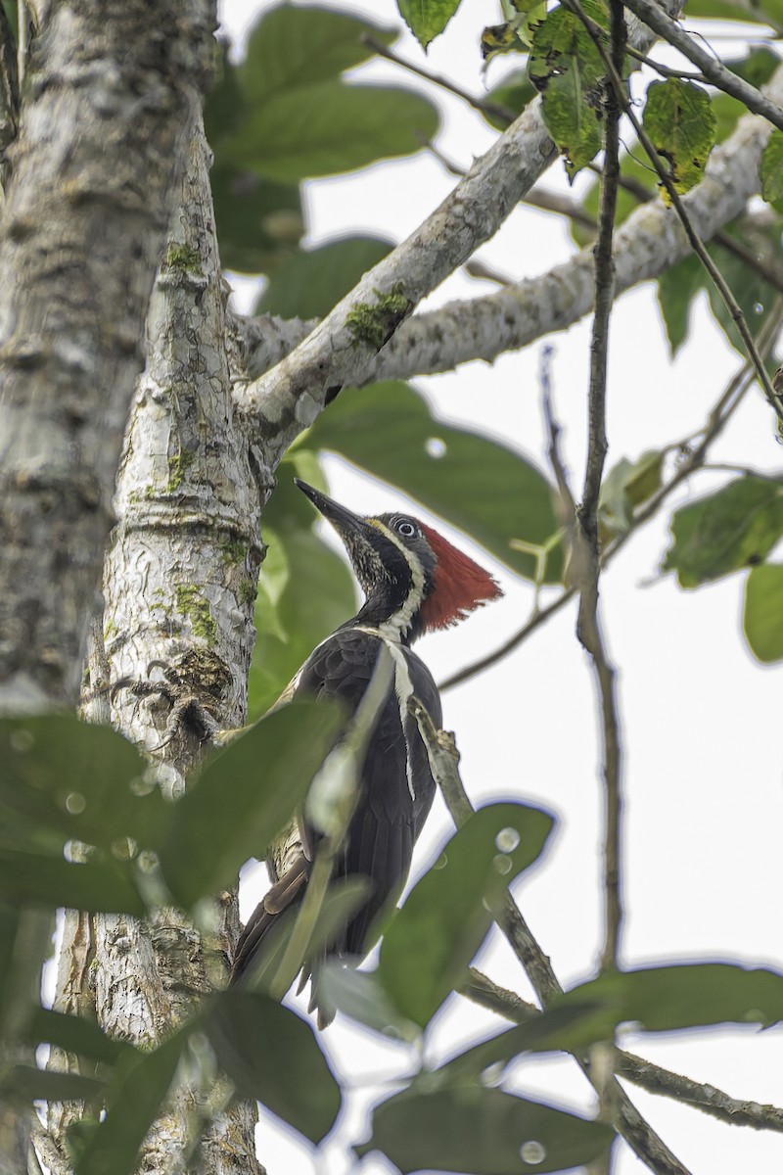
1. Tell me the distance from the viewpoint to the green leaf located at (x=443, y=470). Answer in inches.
43.3 inches
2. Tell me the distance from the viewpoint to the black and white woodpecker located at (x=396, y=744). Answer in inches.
39.7 inches
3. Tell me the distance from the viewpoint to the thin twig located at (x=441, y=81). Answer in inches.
37.7 inches
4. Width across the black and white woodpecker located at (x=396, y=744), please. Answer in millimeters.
85 millimeters
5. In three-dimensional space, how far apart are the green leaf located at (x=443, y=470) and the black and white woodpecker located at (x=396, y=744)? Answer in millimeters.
176 millimeters
